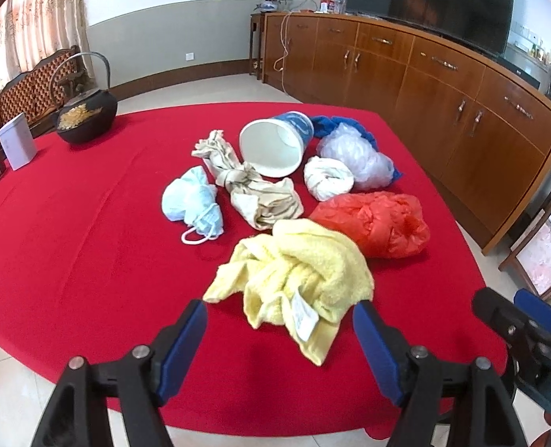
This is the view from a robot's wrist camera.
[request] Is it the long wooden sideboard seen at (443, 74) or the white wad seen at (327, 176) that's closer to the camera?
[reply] The white wad.
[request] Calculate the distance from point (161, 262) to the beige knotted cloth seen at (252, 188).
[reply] Approx. 10.9 cm.
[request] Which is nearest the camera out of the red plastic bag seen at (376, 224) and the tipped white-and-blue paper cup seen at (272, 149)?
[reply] The red plastic bag.
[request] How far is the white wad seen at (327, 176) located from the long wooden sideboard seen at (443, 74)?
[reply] Approx. 103.3 cm.
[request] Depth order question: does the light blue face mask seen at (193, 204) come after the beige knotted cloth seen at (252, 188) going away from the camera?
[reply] No.
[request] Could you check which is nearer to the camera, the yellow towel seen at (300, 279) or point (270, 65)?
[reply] The yellow towel seen at (300, 279).
